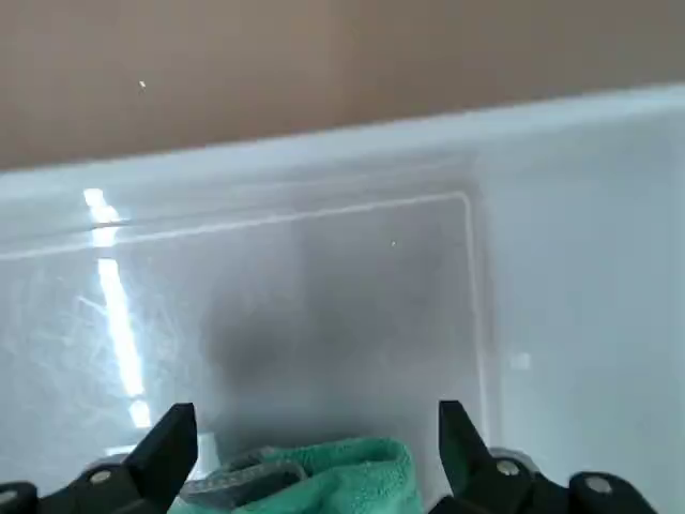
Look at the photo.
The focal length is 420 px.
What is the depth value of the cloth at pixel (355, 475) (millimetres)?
145 mm, roughly.
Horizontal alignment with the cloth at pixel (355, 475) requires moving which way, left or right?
Hmm, right.
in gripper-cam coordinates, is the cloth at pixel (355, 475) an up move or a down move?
Direction: down.
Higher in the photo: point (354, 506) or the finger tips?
In the photo, the finger tips appear higher than point (354, 506).
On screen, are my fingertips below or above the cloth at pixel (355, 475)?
In the picture, the fingertips are above the cloth at pixel (355, 475).
